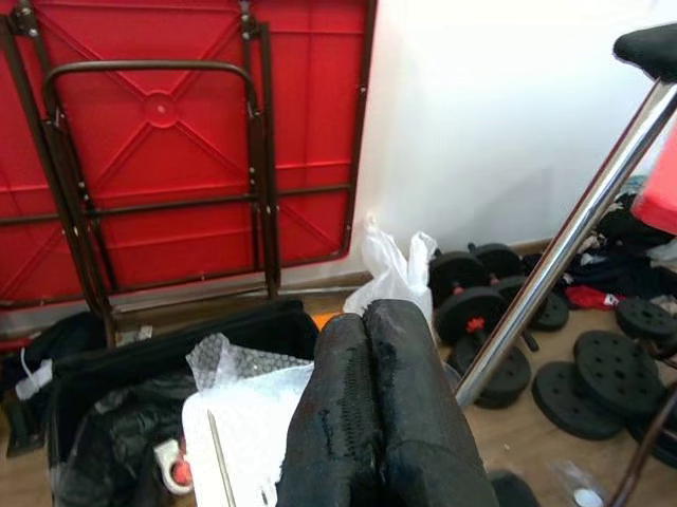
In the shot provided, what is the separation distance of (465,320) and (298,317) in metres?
0.515

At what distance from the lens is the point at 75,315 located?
107.5 centimetres

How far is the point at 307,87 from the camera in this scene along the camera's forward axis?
0.924 m

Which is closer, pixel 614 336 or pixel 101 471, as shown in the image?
pixel 101 471

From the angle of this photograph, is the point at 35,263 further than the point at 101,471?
Yes

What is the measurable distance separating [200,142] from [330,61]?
0.324m

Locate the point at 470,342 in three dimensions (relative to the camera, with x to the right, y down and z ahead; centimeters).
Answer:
(34.8, 24.3, 118.1)

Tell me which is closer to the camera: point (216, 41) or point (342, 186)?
point (216, 41)

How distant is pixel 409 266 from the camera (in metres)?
1.148

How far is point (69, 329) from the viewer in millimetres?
1056

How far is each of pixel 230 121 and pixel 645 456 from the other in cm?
113.3

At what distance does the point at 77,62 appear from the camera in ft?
2.458

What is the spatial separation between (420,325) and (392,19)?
103.9cm

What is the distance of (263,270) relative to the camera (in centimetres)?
112.7

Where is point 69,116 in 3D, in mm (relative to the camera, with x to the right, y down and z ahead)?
(-510, -257, 795)

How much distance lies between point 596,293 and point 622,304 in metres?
0.084

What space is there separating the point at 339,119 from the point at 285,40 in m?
0.208

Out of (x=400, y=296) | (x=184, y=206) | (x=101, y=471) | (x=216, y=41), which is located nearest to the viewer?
(x=101, y=471)

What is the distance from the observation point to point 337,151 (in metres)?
1.037

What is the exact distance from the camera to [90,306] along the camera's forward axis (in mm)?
965

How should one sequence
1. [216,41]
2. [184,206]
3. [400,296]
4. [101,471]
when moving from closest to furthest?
[101,471] < [216,41] < [184,206] < [400,296]

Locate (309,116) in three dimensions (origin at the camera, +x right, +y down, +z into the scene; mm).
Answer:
(-76, -309, 963)

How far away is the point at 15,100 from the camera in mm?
756
